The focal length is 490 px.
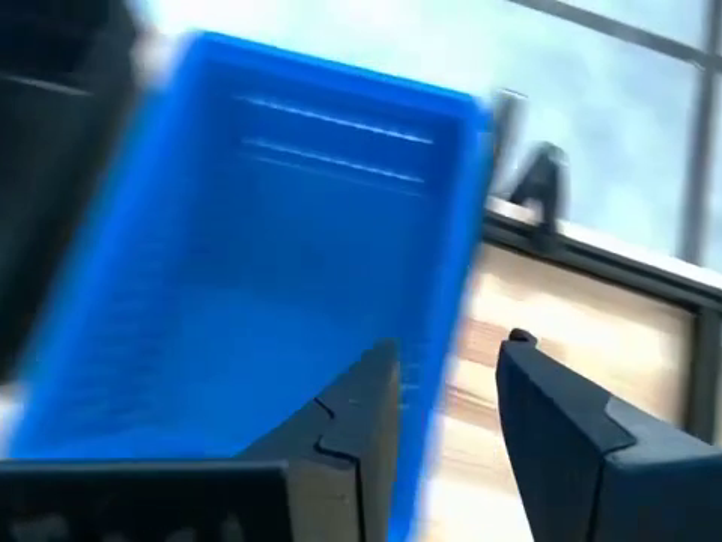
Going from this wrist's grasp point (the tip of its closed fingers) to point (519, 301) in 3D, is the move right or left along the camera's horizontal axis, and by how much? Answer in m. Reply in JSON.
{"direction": "right", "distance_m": 0.109}

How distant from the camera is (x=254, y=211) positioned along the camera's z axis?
0.762 feet

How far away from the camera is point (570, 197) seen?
138.8 cm

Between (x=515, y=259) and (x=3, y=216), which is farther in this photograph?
(x=515, y=259)

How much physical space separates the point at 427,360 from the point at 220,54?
141mm

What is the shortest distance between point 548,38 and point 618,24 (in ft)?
0.969

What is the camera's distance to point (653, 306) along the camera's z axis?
1.285ft

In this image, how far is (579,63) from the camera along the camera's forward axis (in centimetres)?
156.0

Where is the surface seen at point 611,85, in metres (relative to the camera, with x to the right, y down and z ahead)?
(0.828, -0.615, 1.541)

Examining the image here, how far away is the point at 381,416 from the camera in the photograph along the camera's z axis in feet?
0.232

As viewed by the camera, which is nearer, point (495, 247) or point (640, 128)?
point (495, 247)

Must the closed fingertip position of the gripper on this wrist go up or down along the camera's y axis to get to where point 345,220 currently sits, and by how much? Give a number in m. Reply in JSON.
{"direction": "up", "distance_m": 0.043}

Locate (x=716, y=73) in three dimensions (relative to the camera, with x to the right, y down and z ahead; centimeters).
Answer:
(124.9, -69.7, 159.8)

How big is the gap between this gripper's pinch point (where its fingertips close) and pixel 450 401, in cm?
26.7

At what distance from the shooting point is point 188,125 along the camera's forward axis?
0.204 metres

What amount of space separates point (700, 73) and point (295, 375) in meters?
1.976

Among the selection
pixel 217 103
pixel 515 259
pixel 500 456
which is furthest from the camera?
pixel 515 259

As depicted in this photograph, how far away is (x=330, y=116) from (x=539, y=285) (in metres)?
0.255

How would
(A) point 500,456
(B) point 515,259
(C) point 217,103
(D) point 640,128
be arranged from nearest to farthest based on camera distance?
(C) point 217,103 < (A) point 500,456 < (B) point 515,259 < (D) point 640,128

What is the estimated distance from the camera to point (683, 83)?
1.571m

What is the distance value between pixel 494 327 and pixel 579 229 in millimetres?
117

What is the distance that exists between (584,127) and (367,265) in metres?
1.501

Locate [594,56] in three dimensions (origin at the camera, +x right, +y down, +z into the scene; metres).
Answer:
(0.789, -0.724, 1.576)

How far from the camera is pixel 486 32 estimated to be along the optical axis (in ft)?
5.151

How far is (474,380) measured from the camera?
0.366 m

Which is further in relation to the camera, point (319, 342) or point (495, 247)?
point (495, 247)

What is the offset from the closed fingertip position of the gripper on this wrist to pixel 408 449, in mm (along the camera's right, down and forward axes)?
(-3, 44, 63)
